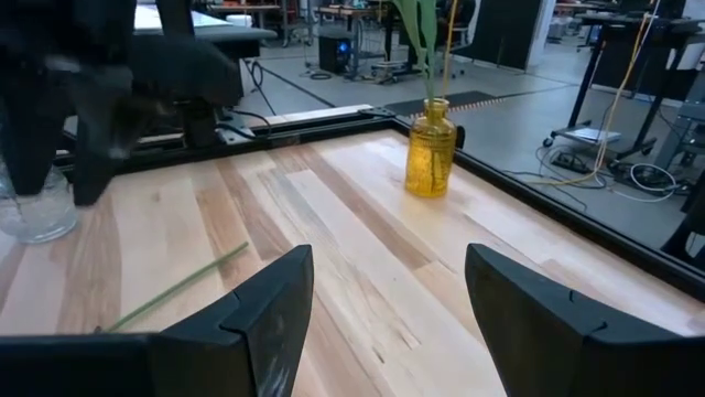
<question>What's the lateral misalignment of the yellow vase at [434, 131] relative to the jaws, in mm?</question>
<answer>92 millimeters to the right</answer>
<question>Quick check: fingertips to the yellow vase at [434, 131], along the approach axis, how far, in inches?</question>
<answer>approximately 14.9 inches</answer>
